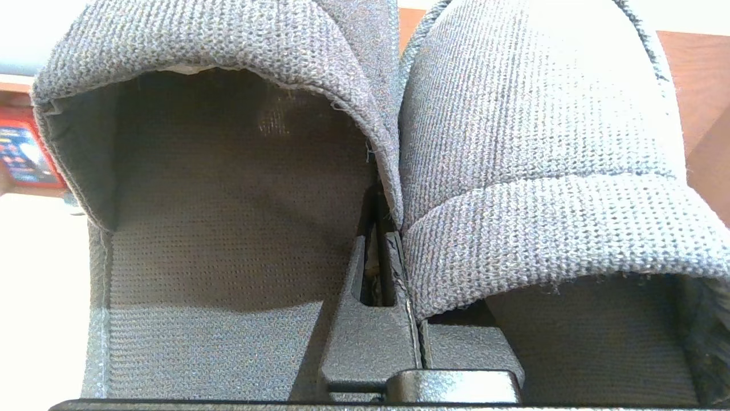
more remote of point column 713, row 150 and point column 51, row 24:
Point column 713, row 150.
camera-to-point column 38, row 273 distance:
33.3 inches.
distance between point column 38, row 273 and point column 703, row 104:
72.6 inches.
